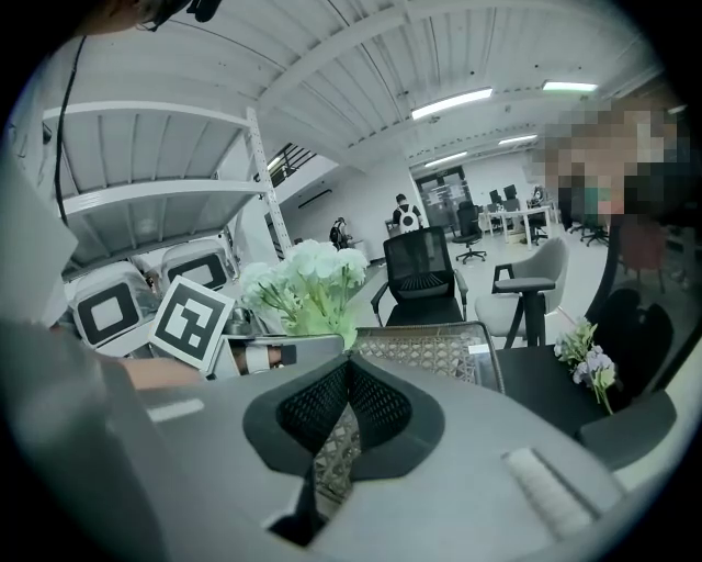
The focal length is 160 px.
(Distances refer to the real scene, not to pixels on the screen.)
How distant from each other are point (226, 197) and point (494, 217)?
583.7cm

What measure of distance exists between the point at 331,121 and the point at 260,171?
7.467 ft

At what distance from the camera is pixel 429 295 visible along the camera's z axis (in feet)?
4.020

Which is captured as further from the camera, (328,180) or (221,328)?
(328,180)

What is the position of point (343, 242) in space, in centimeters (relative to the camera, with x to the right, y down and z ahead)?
(-22.2, -89.7, 432.0)

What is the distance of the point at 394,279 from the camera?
128.5 cm

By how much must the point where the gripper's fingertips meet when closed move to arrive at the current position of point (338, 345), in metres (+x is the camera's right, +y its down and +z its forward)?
(-0.009, 0.028, 0.080)

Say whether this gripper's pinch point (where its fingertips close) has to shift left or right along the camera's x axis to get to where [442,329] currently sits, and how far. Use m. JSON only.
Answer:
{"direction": "right", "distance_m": 0.334}

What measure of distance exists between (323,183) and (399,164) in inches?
86.85

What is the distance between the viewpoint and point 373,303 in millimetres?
1036

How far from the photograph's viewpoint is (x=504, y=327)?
0.640m

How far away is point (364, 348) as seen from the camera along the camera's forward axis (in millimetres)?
616

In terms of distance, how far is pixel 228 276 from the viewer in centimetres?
66.6

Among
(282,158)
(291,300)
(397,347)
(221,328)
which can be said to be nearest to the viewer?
(221,328)

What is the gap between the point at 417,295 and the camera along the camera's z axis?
126.7cm

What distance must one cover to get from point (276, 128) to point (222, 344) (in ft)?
8.450

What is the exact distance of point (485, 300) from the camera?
0.917 meters

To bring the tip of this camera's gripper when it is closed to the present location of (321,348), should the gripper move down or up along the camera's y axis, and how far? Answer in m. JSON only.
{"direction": "down", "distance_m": 0.026}

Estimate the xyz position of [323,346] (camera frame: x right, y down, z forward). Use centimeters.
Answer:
(-3.2, 7.7, 17.2)

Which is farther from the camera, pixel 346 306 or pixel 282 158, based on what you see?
pixel 282 158

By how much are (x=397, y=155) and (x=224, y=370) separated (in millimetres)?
5085

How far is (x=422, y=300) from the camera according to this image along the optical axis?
49.51 inches

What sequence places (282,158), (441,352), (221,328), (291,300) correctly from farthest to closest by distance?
(282,158) → (441,352) → (291,300) → (221,328)

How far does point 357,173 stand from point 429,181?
7.707 ft

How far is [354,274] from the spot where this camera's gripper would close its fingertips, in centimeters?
12.0

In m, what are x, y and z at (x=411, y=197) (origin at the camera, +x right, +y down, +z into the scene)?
(1.558, -2.069, 3.982)

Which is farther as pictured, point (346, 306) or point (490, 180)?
point (490, 180)
